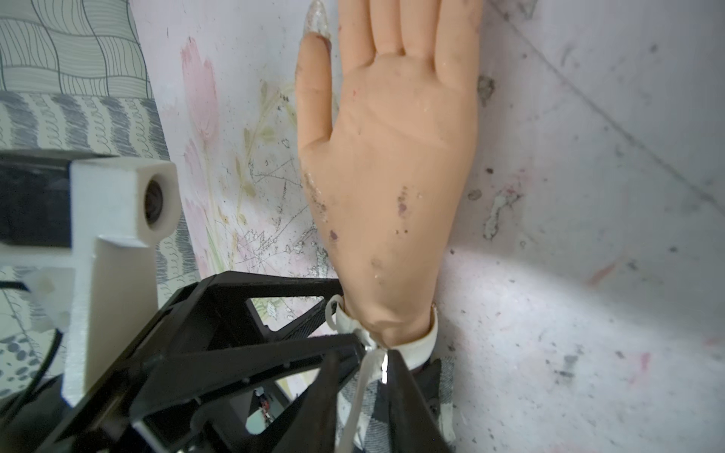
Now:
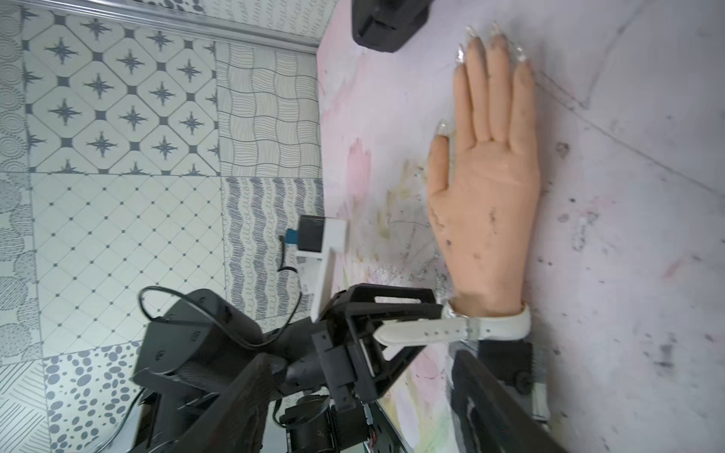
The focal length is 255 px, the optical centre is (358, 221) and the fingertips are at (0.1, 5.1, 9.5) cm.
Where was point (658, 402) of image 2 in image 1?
[550, 406]
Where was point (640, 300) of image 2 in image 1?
[553, 306]
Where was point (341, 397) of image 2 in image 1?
out of view
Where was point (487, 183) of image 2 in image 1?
[393, 138]
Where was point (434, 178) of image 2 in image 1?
[306, 117]
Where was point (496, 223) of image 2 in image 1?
[407, 215]
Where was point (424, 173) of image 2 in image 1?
[292, 106]
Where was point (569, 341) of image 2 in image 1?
[465, 340]
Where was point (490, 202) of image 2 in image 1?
[398, 175]
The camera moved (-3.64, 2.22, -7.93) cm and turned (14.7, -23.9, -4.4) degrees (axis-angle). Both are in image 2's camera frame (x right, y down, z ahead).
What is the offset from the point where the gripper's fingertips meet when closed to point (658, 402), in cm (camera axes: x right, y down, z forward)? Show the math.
Same point in image 1: (550, 406)
Lens distortion: small
Corrected for the turn = (550, 406) rotated by (-14.7, 23.9, 4.4) degrees = (976, 834)
Disparity in y = 834 − 402 = 432 px
Pixels from centre = 834 − 221 = 613 px
Depth = (focal length × move down − pixels from centre × move ahead) ÷ disparity = (255 × 2.22 − 613 × (-7.93)) ÷ 432 = (566.1 − (-4861.09)) ÷ 432 = 5427.19 ÷ 432 = 12.6 cm
Right of the camera ≈ 14.9 cm
Down from the camera ≈ 8.4 cm
Offset = (right, down, depth) − fingertips = (14.9, 8.4, 12.6) − (0.1, 5.1, 9.5) = (14.8, 3.3, 3.1) cm
Between the fingers? no
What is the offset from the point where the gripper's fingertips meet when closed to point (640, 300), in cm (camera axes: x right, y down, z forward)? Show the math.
Same point in image 1: (553, 306)
Lens distortion: small
Corrected for the turn = (553, 306) rotated by (-14.7, 23.9, 4.4) degrees = (900, 532)
Disparity in x = 900 − 640 = 260 px
Pixels from centre = 900 − 358 = 542 px
Depth = (focal length × move right − pixels from centre × move ahead) ÷ disparity = (255 × (-3.64) − 542 × (-7.93)) ÷ 260 = (-928.2 − (-4298.06)) ÷ 260 = 3369.86 ÷ 260 = 13.0 cm
Right of the camera ≈ 14.5 cm
Down from the camera ≈ 3.8 cm
Offset = (right, down, depth) − fingertips = (14.5, 3.8, 13.0) − (0.1, 5.1, 9.5) = (14.4, -1.3, 3.5) cm
Between the fingers? no
